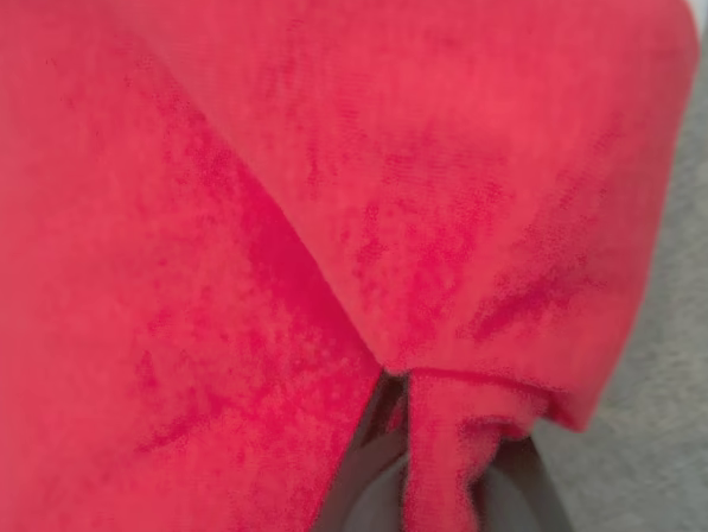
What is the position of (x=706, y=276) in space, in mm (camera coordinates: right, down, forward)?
(59, 2, 93)

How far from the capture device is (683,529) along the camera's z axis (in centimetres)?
9.1

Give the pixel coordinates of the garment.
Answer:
(193, 240)

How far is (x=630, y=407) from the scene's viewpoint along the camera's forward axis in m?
0.10

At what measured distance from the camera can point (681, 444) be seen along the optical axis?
0.303ft

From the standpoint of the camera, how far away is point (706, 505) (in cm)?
9.0

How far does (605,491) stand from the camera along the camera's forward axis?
0.10 metres

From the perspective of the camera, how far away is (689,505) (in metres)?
0.09

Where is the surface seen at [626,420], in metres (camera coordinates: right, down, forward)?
(0.048, 0.027, 0.096)

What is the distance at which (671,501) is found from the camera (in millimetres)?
92

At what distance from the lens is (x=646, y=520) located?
0.307 ft
